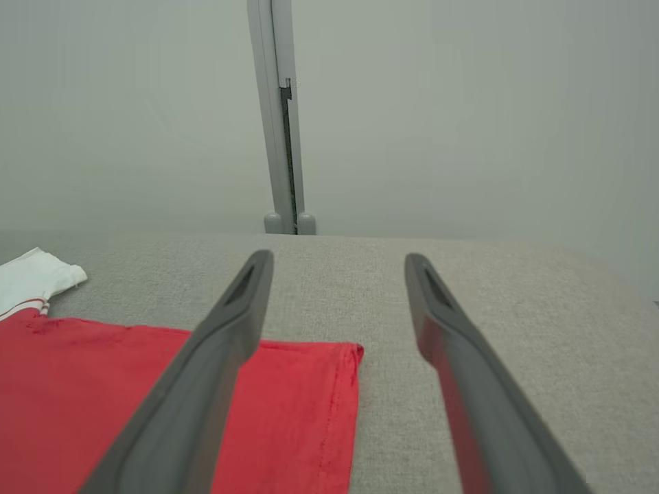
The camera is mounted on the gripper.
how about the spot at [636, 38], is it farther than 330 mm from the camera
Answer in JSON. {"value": true}
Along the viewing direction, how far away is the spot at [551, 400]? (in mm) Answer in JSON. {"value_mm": 218}
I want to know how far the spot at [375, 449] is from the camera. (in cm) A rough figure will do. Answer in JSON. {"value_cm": 20}
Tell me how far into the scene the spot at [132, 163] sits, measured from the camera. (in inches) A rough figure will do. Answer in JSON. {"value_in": 26}
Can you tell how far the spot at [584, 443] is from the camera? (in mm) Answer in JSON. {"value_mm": 195}
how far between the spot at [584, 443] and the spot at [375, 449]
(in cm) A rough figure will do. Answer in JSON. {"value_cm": 13}
